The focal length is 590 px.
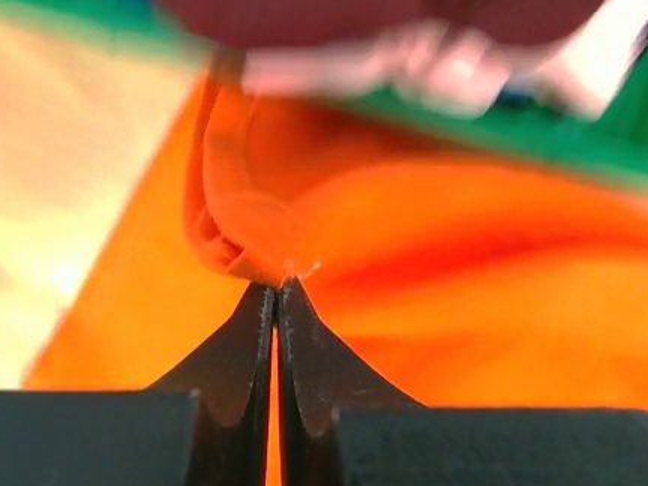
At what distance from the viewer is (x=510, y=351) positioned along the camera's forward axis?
0.344m

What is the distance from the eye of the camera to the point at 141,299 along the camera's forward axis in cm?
32.7

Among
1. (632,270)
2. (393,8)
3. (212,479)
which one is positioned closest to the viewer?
(212,479)

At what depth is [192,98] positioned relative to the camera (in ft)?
1.050

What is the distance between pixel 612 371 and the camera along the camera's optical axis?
13.88 inches

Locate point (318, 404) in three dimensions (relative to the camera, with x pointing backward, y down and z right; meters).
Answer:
(-0.073, 0.020, -0.001)

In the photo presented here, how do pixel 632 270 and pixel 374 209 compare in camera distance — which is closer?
pixel 374 209

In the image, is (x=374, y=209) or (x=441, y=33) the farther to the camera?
(x=374, y=209)

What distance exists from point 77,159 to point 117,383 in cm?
12.9

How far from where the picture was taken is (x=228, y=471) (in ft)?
0.158

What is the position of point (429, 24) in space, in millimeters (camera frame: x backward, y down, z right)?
(-227, -85, 41)

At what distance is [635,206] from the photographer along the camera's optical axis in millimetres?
339

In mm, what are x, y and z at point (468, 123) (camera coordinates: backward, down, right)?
(-281, -57, 68)

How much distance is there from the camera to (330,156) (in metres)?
0.311

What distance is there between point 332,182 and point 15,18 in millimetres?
197

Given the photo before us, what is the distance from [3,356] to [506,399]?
0.941 feet

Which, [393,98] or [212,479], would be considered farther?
[393,98]

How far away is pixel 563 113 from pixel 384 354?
0.159 metres

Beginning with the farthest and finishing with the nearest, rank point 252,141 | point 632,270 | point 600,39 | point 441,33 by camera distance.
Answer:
point 632,270 → point 252,141 → point 600,39 → point 441,33

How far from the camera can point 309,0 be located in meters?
0.190

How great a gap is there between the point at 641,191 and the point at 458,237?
115mm

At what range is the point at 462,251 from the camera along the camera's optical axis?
1.041 feet

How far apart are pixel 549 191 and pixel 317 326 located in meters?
0.253
